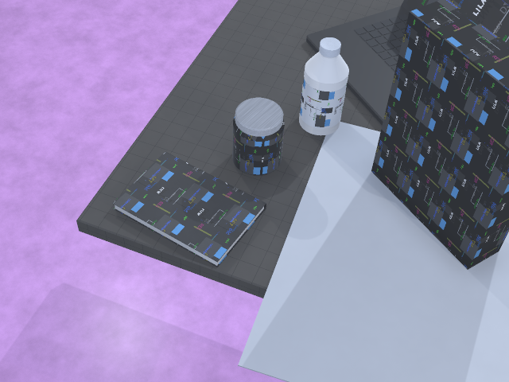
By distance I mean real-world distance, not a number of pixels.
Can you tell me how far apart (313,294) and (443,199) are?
21.2 centimetres

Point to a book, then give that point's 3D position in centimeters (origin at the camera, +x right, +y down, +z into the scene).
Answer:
(190, 208), at (-8.9, 2.4, 99.0)

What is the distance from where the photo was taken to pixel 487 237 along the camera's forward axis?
0.908m

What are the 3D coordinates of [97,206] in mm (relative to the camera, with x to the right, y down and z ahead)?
(-222, 22, 1003)

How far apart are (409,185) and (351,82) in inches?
10.21

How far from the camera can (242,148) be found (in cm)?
101.1

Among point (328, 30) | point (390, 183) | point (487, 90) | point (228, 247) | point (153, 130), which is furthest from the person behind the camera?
point (328, 30)

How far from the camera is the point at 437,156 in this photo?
35.88 inches

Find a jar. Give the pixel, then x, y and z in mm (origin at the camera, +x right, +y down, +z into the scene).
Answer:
(258, 136), at (5, -76, 987)

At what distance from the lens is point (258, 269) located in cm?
94.3

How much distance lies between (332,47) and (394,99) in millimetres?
132

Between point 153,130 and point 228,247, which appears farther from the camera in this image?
point 153,130

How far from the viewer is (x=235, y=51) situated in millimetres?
1240

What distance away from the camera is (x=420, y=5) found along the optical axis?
1.287m

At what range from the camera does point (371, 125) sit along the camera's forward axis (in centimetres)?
113.1

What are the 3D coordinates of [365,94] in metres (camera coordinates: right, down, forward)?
(0.181, -0.157, 1.157)

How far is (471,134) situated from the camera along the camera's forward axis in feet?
2.753

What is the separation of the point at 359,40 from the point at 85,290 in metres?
0.903

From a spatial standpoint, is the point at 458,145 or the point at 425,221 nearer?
the point at 458,145
